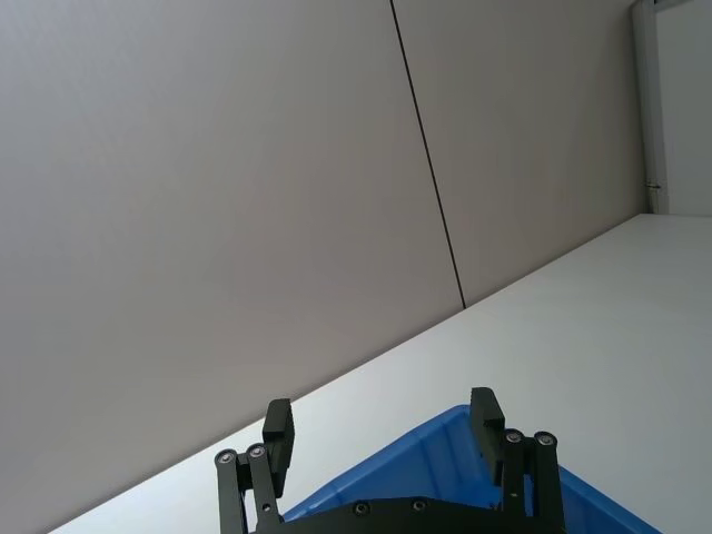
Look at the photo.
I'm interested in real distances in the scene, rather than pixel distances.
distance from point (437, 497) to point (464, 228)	15.4 in
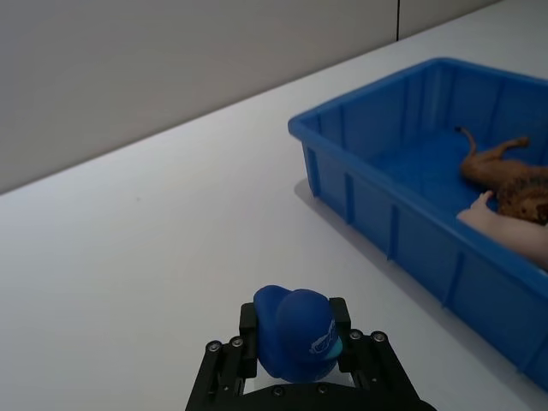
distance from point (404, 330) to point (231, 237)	5.7 in
